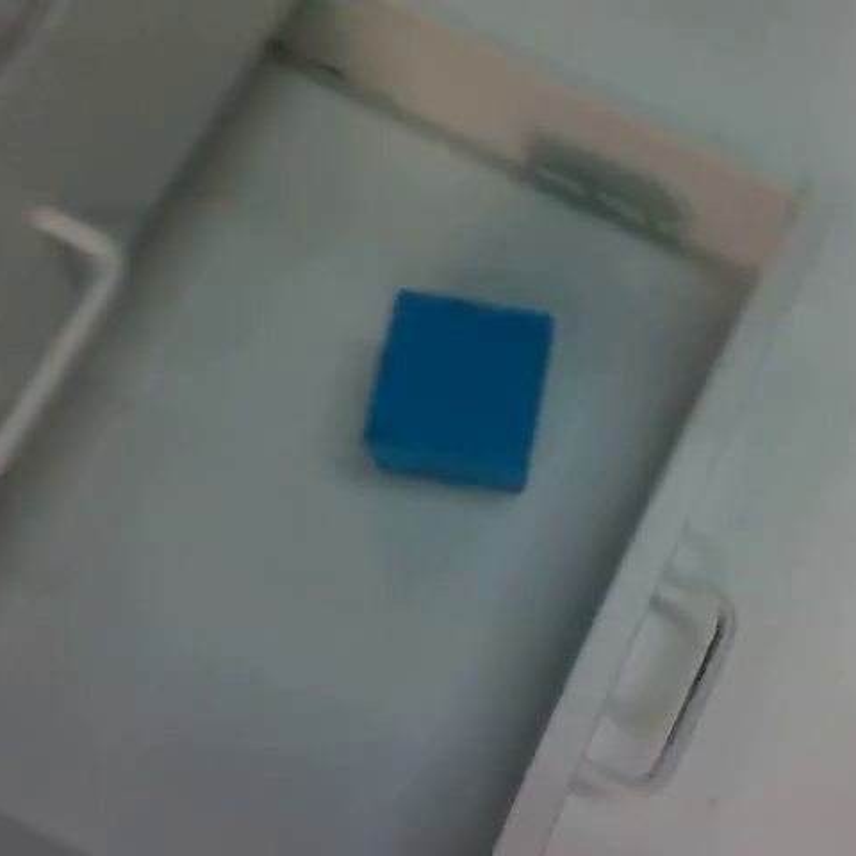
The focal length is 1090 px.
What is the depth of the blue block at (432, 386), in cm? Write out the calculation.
Real size ≈ 5.0 cm
Opposite edges: (375, 376), (540, 406)
Size in the image = √((540 − 375)² + (406 − 376)²) = 168 px
Depth = focal length × real size ÷ size in the image = 1090 × 5.0 ÷ 168 = 32.4 cm
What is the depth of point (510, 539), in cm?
37.3
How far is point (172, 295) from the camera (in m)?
0.406
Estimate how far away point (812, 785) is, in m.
0.341
